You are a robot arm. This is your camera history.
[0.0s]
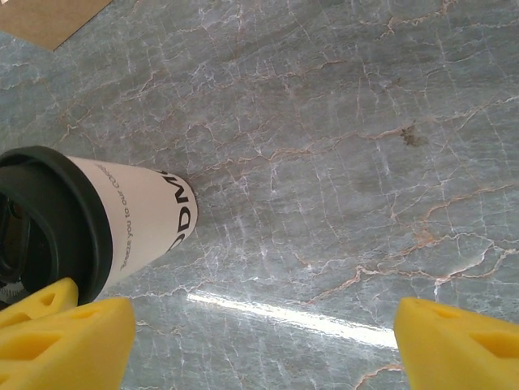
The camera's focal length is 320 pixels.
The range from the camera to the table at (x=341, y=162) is 21.6 centimeters.
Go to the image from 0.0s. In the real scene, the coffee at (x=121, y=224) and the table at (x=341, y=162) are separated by 14.1 centimeters, point to point.
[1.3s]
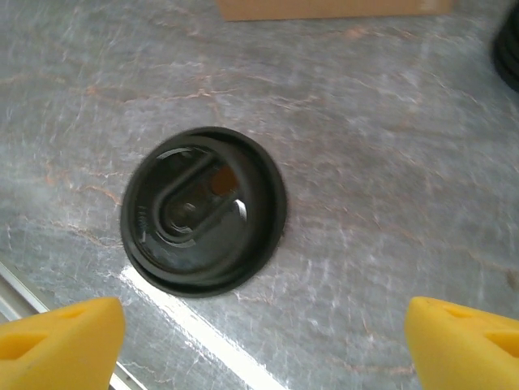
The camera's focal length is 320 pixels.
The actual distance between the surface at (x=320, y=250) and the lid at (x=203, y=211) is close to 13.4 centimeters.
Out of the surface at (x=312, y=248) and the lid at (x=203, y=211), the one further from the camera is the surface at (x=312, y=248).
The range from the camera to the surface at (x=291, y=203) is 26.8 centimeters.
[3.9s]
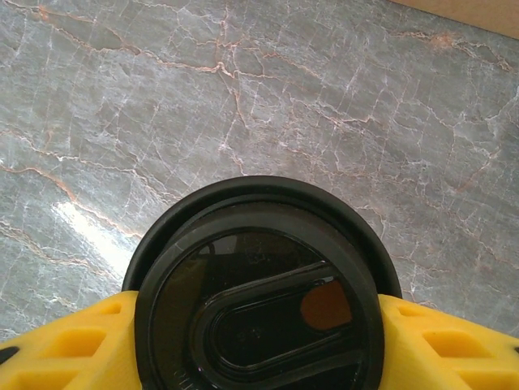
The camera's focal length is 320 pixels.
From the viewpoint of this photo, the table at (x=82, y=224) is 20.9 centimeters away.
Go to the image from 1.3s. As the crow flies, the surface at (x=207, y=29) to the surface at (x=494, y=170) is 28.8 centimeters.
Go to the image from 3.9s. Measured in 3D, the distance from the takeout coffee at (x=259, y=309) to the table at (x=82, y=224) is 17.2 centimeters.
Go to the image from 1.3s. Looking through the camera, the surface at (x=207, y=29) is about 31.8 centimeters away.
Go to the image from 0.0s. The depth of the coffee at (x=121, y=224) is 16.0 centimeters.
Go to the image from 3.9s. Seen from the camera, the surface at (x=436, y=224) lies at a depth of 21.3 centimeters.
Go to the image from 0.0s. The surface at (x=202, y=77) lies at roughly 25.0 centimeters from the camera.
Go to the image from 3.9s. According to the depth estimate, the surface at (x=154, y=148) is 21.0 centimeters from the camera.
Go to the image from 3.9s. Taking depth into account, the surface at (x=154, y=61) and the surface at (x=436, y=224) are 21.9 centimeters apart.
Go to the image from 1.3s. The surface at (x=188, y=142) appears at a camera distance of 15.5 centimeters.
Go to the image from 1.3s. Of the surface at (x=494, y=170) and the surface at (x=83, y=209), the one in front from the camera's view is the surface at (x=494, y=170).
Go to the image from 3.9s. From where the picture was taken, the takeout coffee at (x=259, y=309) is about 8.7 centimeters away.
